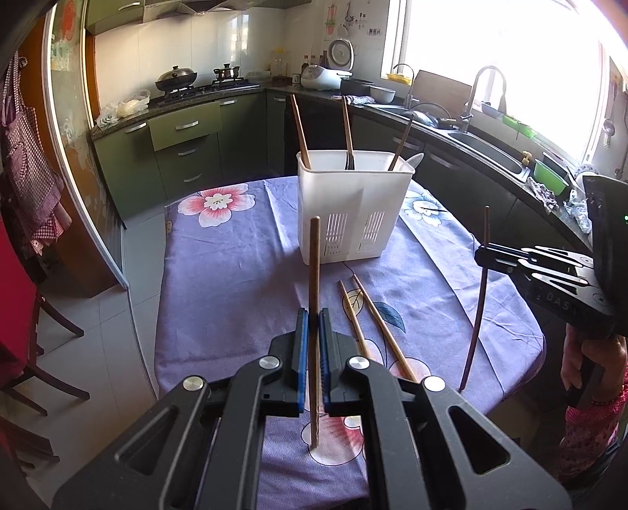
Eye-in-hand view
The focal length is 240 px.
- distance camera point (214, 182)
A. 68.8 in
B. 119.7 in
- A. 68.8 in
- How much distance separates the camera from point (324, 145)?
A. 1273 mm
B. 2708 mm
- A. 1273 mm
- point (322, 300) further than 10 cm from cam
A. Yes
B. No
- A. Yes
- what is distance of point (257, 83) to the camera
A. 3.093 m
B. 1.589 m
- B. 1.589 m
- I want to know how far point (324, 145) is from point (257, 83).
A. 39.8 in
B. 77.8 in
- A. 39.8 in
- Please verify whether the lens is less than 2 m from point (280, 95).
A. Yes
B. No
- A. Yes
